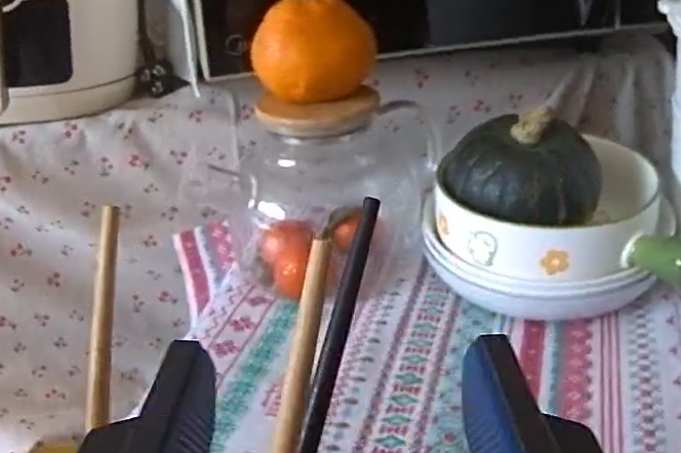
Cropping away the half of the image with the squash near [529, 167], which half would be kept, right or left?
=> left
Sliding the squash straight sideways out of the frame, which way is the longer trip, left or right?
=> left
